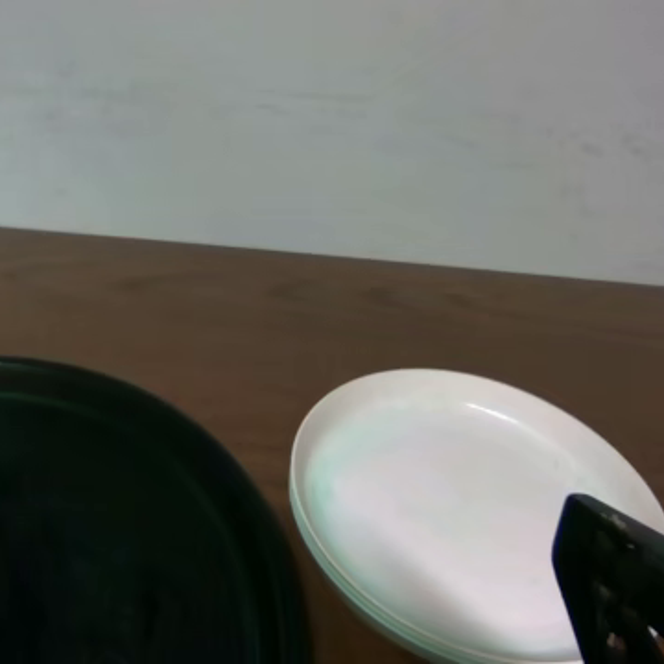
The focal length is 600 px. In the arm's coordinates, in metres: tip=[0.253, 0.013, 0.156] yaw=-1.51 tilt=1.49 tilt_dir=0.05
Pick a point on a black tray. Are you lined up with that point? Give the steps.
Black tray: at (131, 570)
Spot straight below the gripper: below the image
Gap right in the image ≈ -0.048 m
Gap up in the image ≈ 0.121 m
Image right, in the arm's axes = (cos(yaw), sin(yaw)) = (cos(-1.51), sin(-1.51)) = (0.061, -0.998)
Image up, in the arm's axes = (-sin(yaw), cos(yaw)) = (0.998, 0.061)
Move = gap right × image right + gap up × image up = -0.048 × (0.061, -0.998) + 0.121 × (0.998, 0.061) = (0.118, 0.055) m
Goal = tip + move = (0.253, 0.013) + (0.118, 0.055) = (0.371, 0.068) m
Length of the move = √(0.118² + 0.055²) = 0.130 m
Lined up (within 0.02 m)? 0.130 ≥ 0.02, so no
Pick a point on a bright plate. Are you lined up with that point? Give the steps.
Bright plate: at (439, 463)
Spot straight below the gripper: below the image
Gap right in the image ≈ 0.117 m
Gap up in the image ≈ 0.199 m
Image right, in the arm's axes = (cos(yaw), sin(yaw)) = (cos(-1.51), sin(-1.51)) = (0.061, -0.998)
Image up, in the arm's axes = (-sin(yaw), cos(yaw)) = (0.998, 0.061)
Move = gap right × image right + gap up × image up = 0.117 × (0.061, -0.998) + 0.199 × (0.998, 0.061) = (0.206, -0.105) m
Goal = tip + move = (0.253, 0.013) + (0.206, -0.105) = (0.459, -0.092) m
Length of the move = √(0.206² + (-0.105)²) = 0.231 m
Lined up (within 0.02 m)? 0.231 ≥ 0.02, so no
